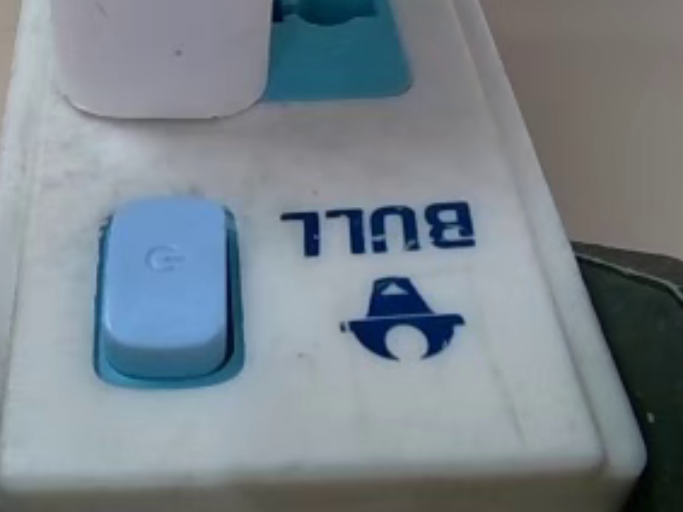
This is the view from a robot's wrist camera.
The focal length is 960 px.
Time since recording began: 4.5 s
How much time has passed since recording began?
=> 4.5 seconds have passed since recording began.
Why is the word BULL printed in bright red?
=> The word BULL isn't red; it is printed in dark blue.
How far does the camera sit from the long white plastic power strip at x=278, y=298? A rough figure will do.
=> 84mm
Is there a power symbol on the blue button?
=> Yes, there is a faint power symbol on the blue button.
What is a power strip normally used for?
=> It is used to plug several electrical devices into one power supply.
